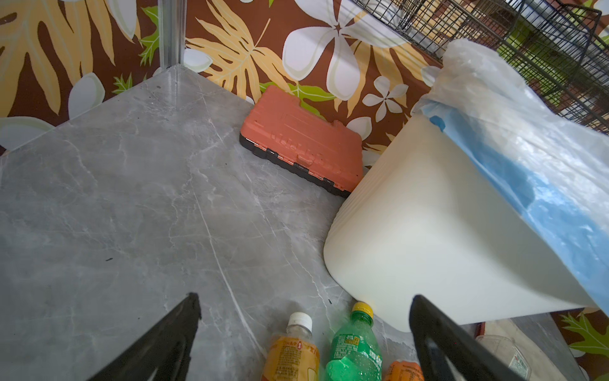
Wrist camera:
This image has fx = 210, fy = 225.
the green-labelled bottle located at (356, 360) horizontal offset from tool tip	Right: 2.4in.
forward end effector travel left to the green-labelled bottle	2.8in.
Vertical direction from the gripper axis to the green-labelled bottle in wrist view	Down.
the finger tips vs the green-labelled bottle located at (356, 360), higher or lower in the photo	Higher.
